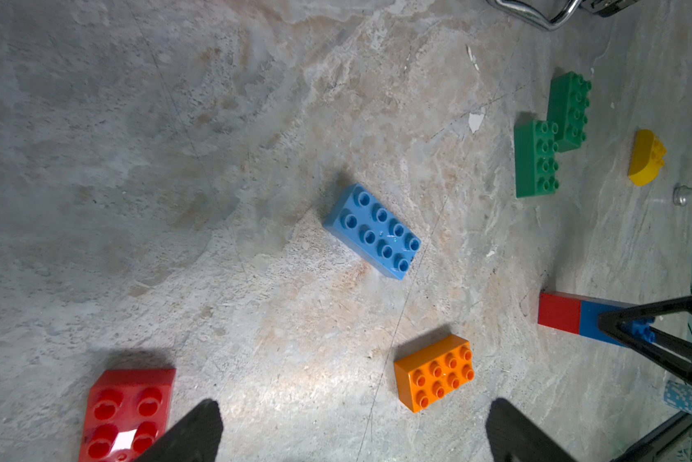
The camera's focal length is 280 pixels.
The light blue brick near <359, 221> less wide than 5 centimeters?
Options: Yes | No
Answer: Yes
